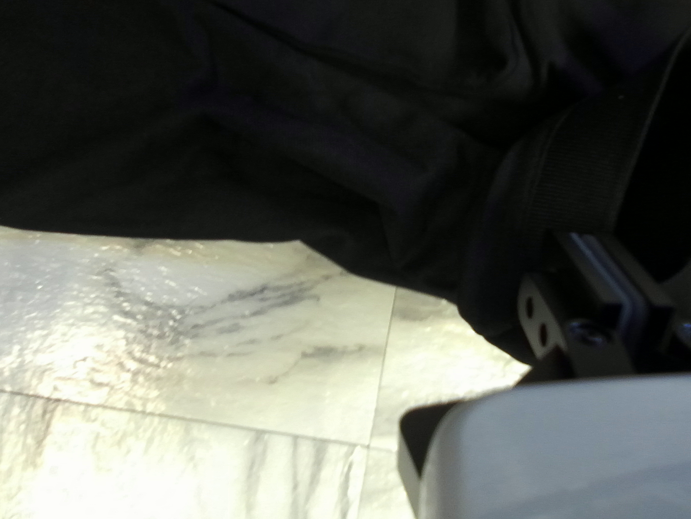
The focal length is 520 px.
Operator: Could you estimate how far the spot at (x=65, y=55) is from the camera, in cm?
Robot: The spot at (x=65, y=55) lies at roughly 20.1 cm from the camera.
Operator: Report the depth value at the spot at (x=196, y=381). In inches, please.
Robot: The spot at (x=196, y=381) lies at roughly 8.3 in from the camera.
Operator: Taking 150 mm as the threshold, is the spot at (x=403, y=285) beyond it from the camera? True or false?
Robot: True
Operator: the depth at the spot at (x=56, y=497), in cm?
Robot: The spot at (x=56, y=497) is at a depth of 20.5 cm.
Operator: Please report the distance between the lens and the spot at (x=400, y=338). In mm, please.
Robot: Relative to the camera, the spot at (x=400, y=338) sits at a depth of 218 mm.
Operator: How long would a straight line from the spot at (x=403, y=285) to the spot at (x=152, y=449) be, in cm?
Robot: The segment joining the spot at (x=403, y=285) and the spot at (x=152, y=449) has a length of 12.1 cm.
